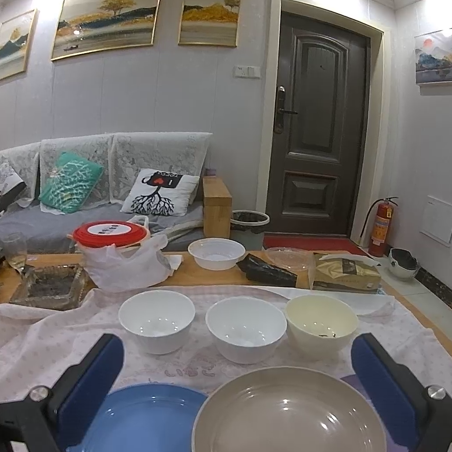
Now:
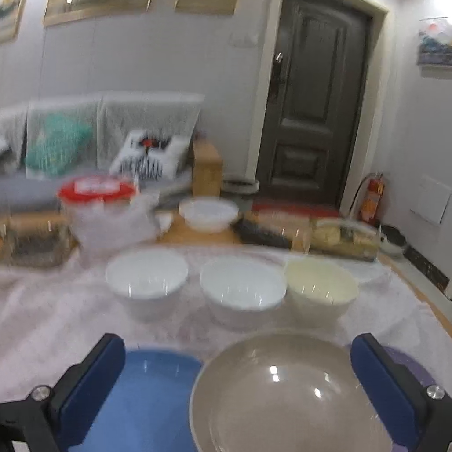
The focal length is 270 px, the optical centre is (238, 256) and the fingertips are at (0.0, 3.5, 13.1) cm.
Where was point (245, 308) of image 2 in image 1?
[249, 345]
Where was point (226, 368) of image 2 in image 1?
[228, 400]
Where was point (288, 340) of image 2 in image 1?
[288, 374]
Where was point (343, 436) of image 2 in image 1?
out of view
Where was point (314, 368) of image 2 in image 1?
[311, 399]
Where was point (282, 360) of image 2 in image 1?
[282, 393]
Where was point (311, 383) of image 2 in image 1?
[308, 414]
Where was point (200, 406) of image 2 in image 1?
[202, 434]
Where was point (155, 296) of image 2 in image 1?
[165, 334]
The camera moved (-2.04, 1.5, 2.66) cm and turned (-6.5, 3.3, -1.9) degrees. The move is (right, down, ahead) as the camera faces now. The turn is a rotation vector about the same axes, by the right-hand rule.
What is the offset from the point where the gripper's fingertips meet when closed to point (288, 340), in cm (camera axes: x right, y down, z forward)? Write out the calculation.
Match in image 1: (288, 374)
Lens distortion: large, but it mostly cancels out here
With the camera's turn undone = (288, 374) rotated by (6.5, -3.3, 1.9) degrees = (267, 340)
Disparity in x = 267 − 288 = -21 px
Pixels from centre = 267 − 238 = 29 px
Depth = (focal length × move right − pixels from centre × move ahead) ÷ disparity = (270 × (-2.04) − 29 × 2.66) ÷ (-21) = (-550.8 − 77.14) ÷ (-21) = -627.94 ÷ (-21) = 29.9 cm
Right of the camera ≈ 5.9 cm
Down from the camera ≈ 9.8 cm
Offset = (right, down, depth) − fingertips = (5.9, 9.8, 29.9) − (0.0, 3.5, 13.1) = (5.9, 6.3, 16.8) cm
Would closing now pinch that exact spot? no
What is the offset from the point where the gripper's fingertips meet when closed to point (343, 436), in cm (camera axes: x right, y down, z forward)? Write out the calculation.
Match in image 1: out of view, so can't triangulate
Depth ≈ 22.1 cm
Right of the camera ≈ 11.1 cm
Down from the camera ≈ 19.0 cm
Offset = (right, down, depth) − fingertips = (11.1, 19.0, 22.1) − (0.0, 3.5, 13.1) = (11.1, 15.5, 9.0) cm
Would closing now pinch that exact spot? no
